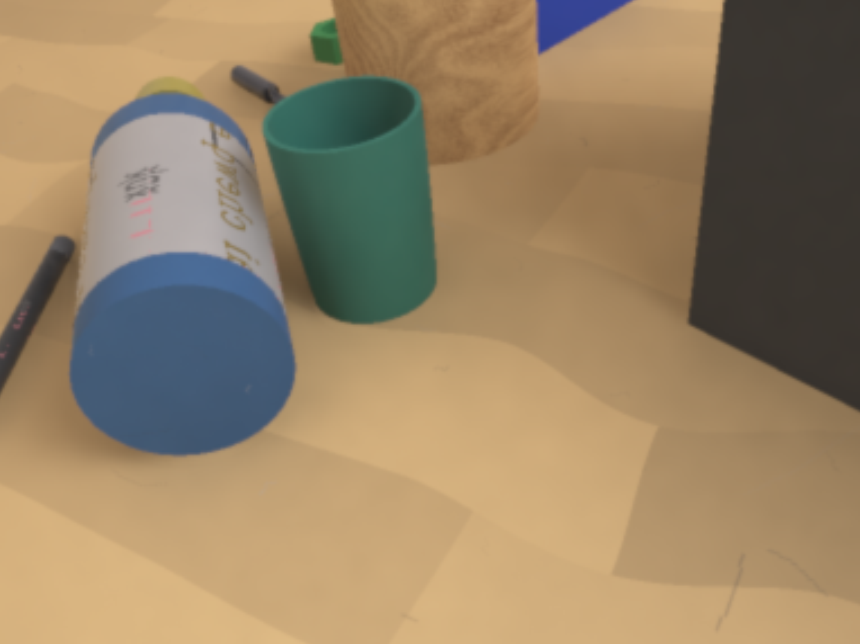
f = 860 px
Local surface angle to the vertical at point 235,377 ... 0°
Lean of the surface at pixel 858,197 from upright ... 0°
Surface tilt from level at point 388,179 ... 89°
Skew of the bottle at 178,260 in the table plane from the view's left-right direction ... 76°
